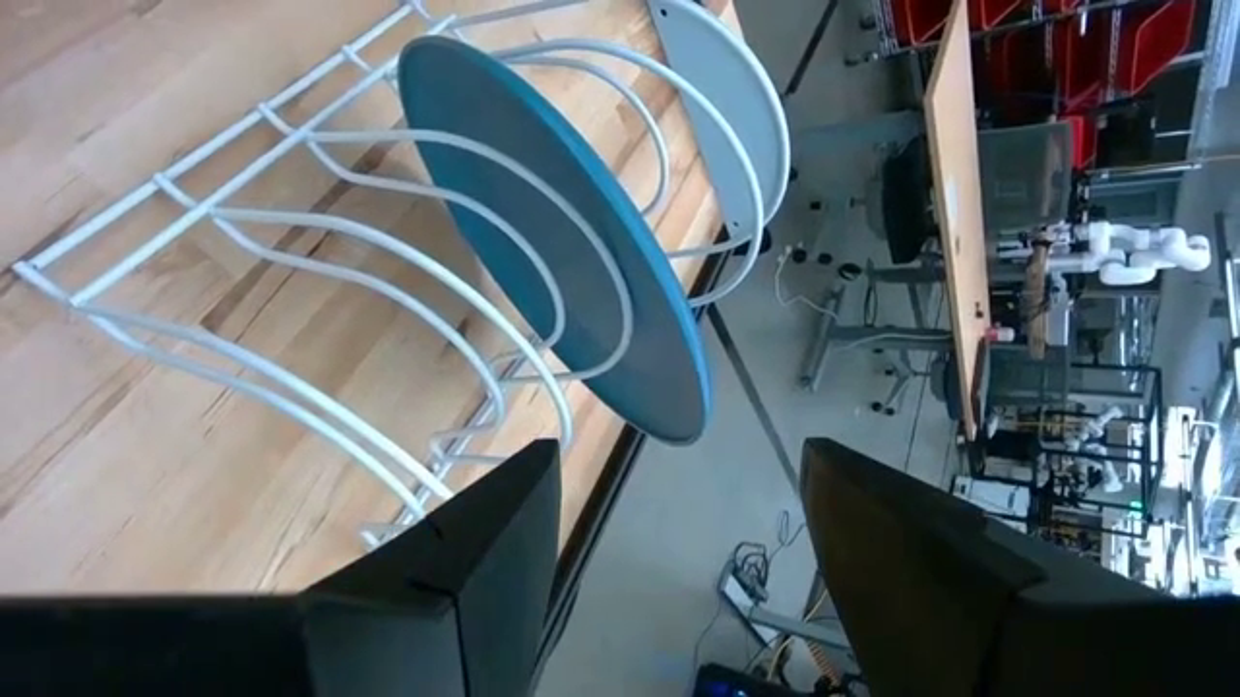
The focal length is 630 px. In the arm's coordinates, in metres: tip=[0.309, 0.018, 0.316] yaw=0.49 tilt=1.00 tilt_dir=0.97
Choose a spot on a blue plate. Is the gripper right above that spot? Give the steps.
Blue plate: at (564, 233)
Going straight down, the gripper lands at: (103, 402)
Error right in the picture ≈ 0.128 m
Error up in the picture ≈ 0.083 m
Picture right, in the arm's axes = (cos(yaw), sin(yaw)) = (cos(0.49), sin(0.49)) = (0.882, 0.471)
Picture up, in the arm's axes = (-sin(yaw), cos(yaw)) = (-0.471, 0.882)
Move = error right * picture right + error up * picture up = 0.128 * (0.882, 0.471) + 0.083 * (-0.471, 0.882) = (0.074, 0.133) m
Target = tip + move = (0.309, 0.018) + (0.074, 0.133) = (0.383, 0.151) m
Length of the move = sqrt(0.074^2 + 0.133^2) = 0.152 m
Lined up (within 0.02 m)? 0.152 >= 0.02, so no
